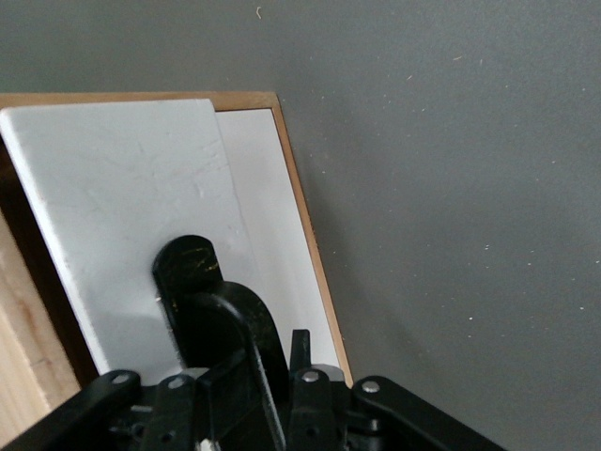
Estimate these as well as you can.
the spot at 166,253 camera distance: 155 mm
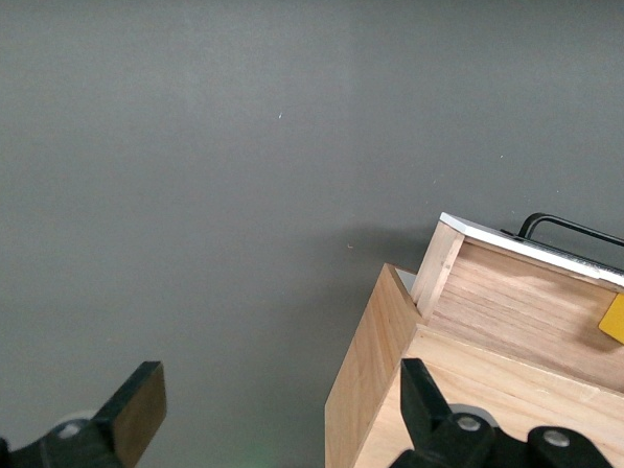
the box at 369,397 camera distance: 446 mm
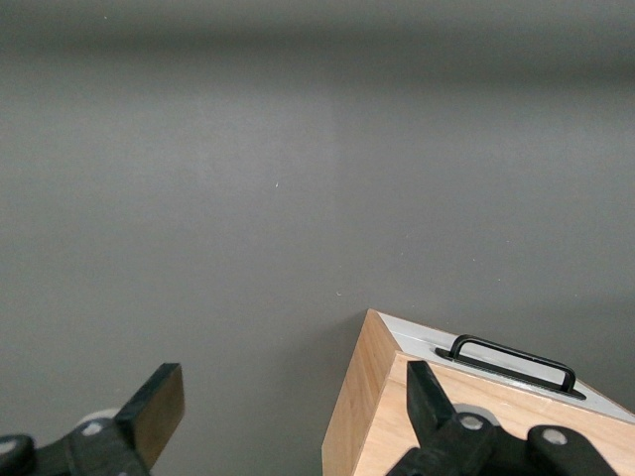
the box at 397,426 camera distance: 436 mm
